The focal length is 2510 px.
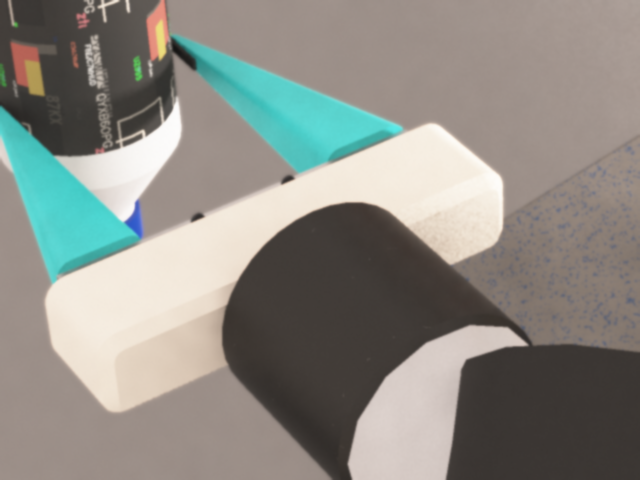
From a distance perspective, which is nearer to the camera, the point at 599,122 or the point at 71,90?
the point at 71,90

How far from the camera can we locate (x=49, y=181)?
832mm

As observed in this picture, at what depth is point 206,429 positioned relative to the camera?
7.019ft

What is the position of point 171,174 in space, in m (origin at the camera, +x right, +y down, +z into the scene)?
(-0.132, -0.058, 2.232)

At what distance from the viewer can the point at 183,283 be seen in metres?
0.77

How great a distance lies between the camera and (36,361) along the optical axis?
218.5cm

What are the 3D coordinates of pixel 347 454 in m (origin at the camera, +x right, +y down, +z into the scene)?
(0.008, 0.062, 0.725)

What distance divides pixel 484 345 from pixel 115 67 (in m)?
0.21

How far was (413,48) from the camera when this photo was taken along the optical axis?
7.360 ft

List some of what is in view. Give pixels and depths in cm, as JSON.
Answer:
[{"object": "bottle", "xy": [94, 90], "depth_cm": 86.5}]

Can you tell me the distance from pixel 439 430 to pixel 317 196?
13.2 centimetres

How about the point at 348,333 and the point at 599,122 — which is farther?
the point at 599,122

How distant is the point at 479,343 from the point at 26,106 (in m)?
0.23

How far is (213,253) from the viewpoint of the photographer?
0.78 m

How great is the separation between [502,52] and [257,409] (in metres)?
0.39

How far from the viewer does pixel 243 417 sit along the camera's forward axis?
2.14 m

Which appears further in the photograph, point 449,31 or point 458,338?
point 449,31

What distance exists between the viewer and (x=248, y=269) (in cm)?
76.1
